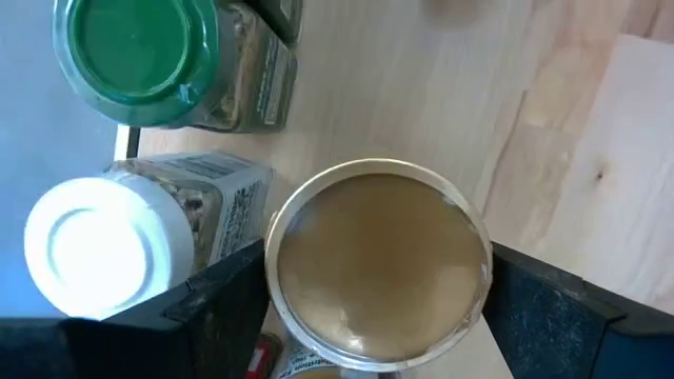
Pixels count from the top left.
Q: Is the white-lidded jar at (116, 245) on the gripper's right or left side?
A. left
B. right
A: A. left
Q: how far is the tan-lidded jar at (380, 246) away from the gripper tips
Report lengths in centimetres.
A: 2.3 centimetres
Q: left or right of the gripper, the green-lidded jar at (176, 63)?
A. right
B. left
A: B. left
